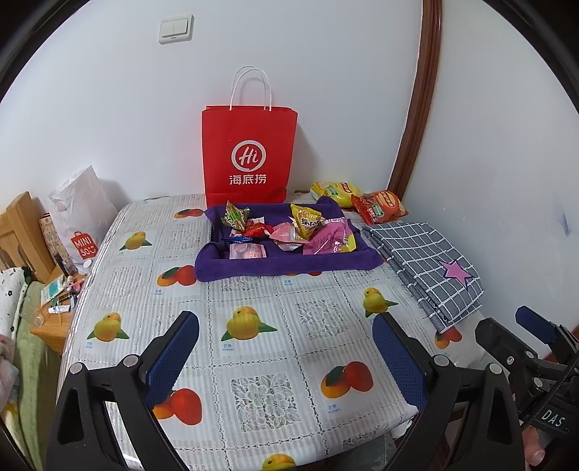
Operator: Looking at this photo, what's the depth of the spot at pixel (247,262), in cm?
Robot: Close to 39.8 centimeters.
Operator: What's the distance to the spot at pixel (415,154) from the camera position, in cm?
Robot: Approximately 68.1 centimeters.
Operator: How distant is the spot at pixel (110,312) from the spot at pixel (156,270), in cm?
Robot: About 13.1 centimeters apart.
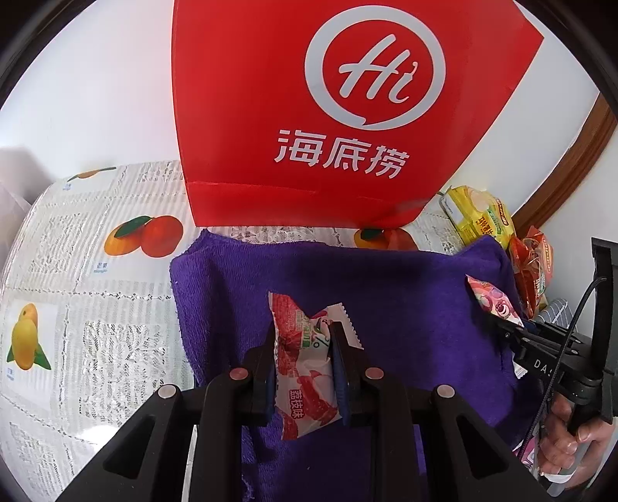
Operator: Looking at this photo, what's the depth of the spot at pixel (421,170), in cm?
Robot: Close to 16.4 centimeters.
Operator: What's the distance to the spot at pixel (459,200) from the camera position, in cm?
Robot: Approximately 27.5 centimeters.
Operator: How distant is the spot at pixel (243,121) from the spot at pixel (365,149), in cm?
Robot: About 8.1 centimeters apart.
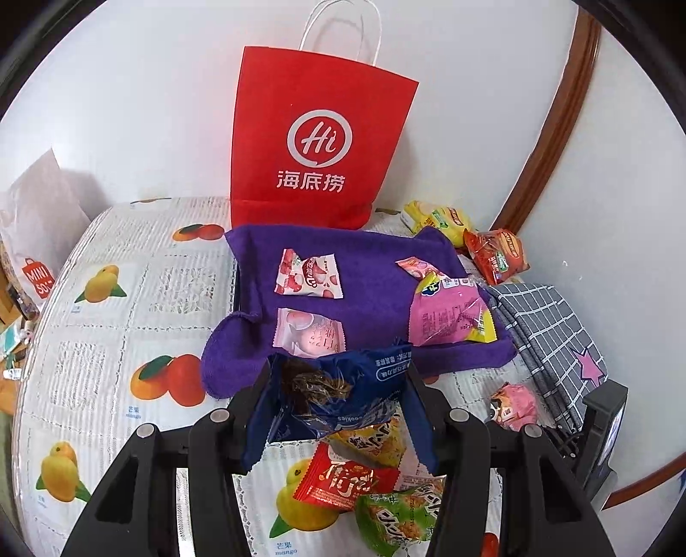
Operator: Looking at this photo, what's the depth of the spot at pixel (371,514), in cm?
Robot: Close to 13.8 centimeters.
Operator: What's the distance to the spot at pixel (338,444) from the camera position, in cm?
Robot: Approximately 19.5 centimeters.
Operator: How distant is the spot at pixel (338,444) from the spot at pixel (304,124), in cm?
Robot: About 34.8 centimeters apart.
